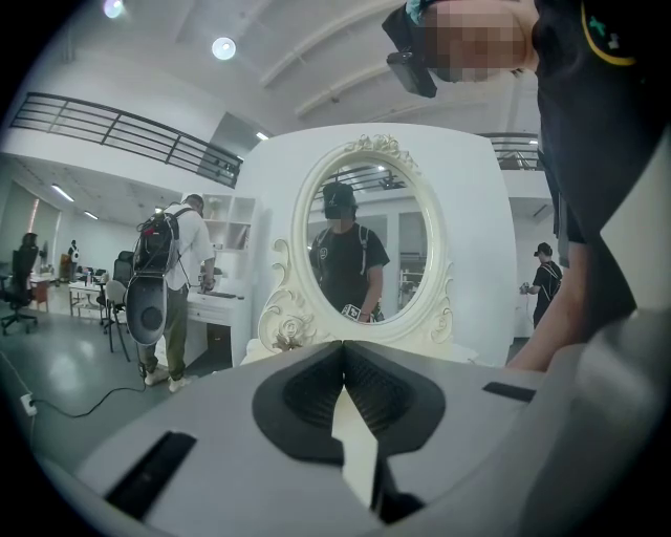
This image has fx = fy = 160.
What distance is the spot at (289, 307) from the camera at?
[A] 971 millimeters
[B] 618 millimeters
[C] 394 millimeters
C
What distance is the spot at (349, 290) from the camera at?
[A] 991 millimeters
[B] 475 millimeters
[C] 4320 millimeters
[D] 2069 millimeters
B
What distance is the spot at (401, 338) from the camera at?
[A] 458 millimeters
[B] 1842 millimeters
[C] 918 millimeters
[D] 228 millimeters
A
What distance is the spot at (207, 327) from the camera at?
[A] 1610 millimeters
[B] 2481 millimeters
A
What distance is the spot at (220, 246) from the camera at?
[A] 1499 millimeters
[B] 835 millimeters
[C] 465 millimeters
A
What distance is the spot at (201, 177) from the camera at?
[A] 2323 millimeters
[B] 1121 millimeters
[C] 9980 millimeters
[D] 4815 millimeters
A
